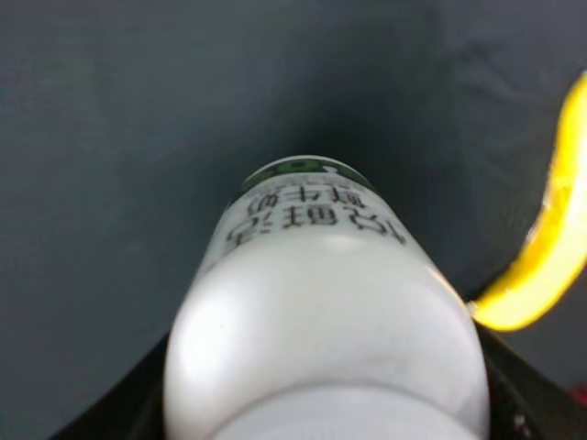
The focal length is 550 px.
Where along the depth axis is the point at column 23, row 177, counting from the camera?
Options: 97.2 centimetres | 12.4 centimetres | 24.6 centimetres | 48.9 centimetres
24.6 centimetres
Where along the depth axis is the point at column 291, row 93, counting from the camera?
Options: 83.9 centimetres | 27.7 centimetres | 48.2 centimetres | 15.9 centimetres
27.7 centimetres
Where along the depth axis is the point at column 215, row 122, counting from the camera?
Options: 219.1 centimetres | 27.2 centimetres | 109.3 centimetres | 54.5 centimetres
27.2 centimetres
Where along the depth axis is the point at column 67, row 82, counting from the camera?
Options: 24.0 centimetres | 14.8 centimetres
24.0 centimetres
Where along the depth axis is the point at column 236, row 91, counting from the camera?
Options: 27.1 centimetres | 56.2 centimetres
27.1 centimetres
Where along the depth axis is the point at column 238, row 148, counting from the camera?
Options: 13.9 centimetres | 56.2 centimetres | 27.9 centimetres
27.9 centimetres
